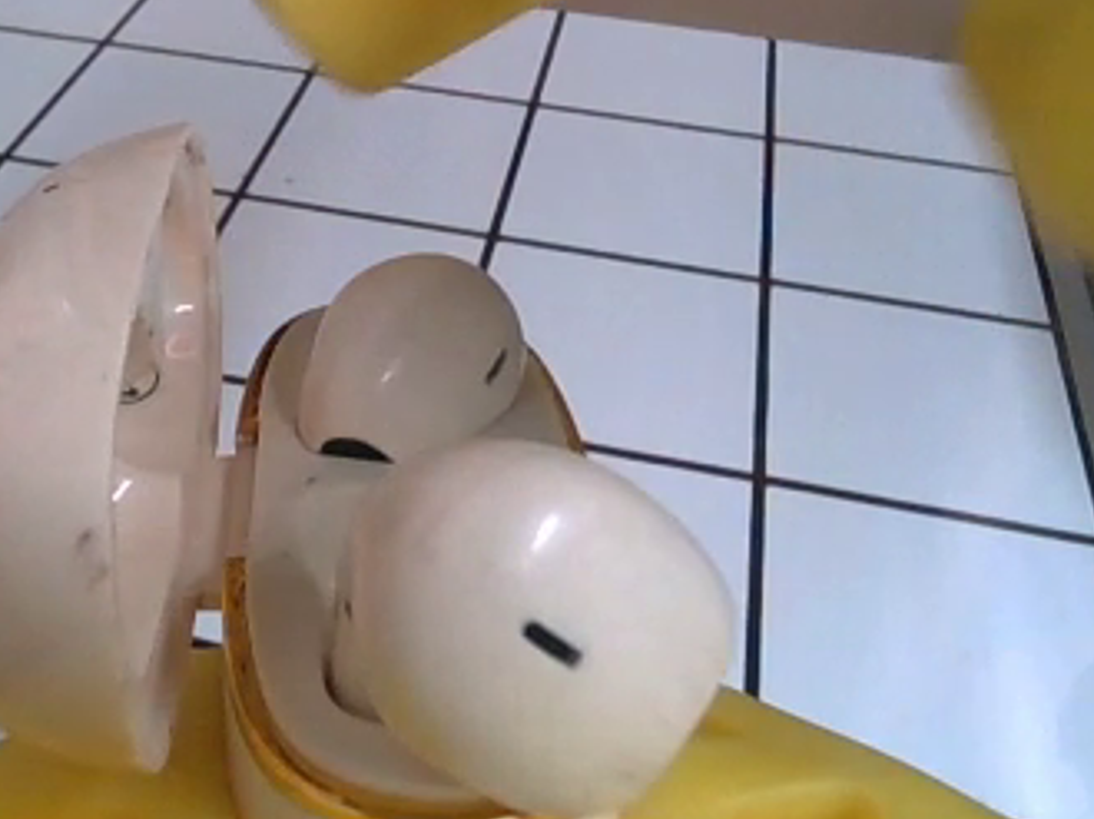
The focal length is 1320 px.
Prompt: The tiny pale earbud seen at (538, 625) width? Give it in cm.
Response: About 1.8 centimetres, judging by the image.

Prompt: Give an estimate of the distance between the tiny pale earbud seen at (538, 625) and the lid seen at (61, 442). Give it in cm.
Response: They're about 2.3 centimetres apart.

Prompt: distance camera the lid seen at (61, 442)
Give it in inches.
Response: Close to 2.4 inches.

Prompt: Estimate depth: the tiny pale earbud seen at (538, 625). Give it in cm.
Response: It's about 5.6 centimetres away.

